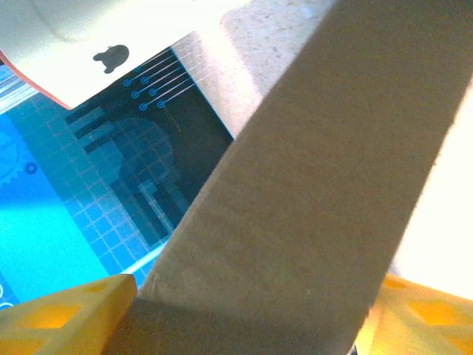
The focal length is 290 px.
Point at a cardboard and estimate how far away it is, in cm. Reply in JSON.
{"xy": [310, 186], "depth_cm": 8.3}
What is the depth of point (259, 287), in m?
0.076
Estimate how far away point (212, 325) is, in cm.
7.4
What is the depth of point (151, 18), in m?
0.316
